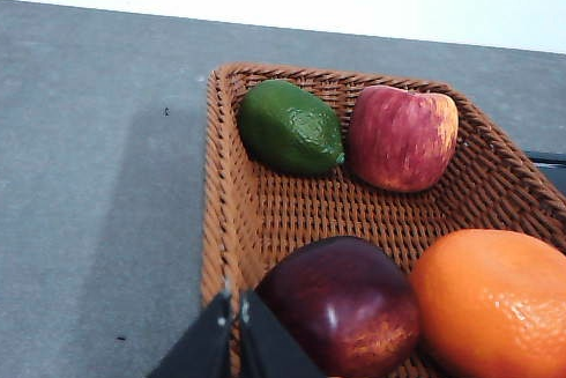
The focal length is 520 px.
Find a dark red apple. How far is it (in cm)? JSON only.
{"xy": [343, 304], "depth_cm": 19.9}
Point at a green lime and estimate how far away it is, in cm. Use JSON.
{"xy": [291, 127], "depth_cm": 34.8}
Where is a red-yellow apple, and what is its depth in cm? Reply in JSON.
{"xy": [401, 135], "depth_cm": 33.2}
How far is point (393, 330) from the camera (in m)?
0.201
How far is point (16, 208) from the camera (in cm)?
33.0
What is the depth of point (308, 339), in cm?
19.7
